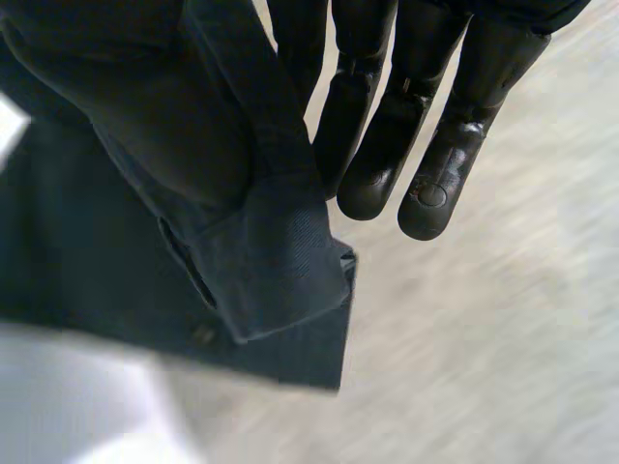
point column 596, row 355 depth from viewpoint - 21in.
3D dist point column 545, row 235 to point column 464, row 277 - 5in.
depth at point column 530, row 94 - 24in.
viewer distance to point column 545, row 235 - 22in.
